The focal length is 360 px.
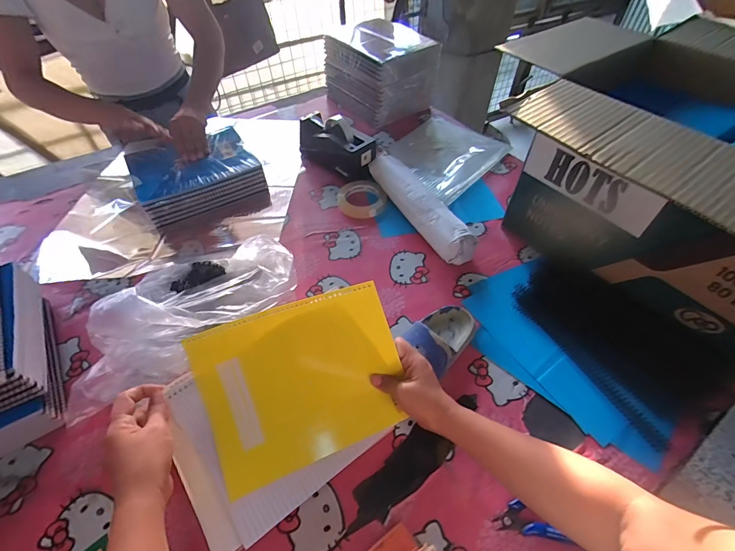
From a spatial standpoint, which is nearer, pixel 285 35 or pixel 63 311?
pixel 63 311

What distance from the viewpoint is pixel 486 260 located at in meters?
0.71

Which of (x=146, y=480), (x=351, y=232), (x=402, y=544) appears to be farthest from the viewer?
(x=351, y=232)

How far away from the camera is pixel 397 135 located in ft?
3.76

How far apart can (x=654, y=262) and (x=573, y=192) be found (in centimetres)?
15.7

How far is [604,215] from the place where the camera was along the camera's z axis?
566 millimetres

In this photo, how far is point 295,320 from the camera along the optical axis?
0.46 metres

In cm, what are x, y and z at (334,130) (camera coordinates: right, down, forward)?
(-7.6, -33.1, 83.2)

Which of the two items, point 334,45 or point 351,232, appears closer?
point 351,232

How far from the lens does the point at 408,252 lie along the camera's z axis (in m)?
0.72

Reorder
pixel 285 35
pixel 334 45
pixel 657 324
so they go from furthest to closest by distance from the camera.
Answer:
pixel 285 35
pixel 334 45
pixel 657 324

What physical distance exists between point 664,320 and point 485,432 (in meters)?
0.39

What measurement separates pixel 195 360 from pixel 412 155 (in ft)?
2.44

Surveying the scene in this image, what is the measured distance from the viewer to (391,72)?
3.020 feet

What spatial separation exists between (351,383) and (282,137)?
2.314 feet

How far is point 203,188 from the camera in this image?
78.1cm

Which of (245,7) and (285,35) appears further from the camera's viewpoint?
(285,35)

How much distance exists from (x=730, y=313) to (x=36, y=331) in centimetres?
95.7

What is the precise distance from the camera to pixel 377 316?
454 millimetres

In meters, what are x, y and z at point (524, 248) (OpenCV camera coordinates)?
(0.314, -0.053, 0.729)

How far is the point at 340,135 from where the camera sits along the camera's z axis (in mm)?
827

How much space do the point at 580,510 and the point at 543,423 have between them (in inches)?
6.64

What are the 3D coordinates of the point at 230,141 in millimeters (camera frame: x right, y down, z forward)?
(-330, -323, 876)
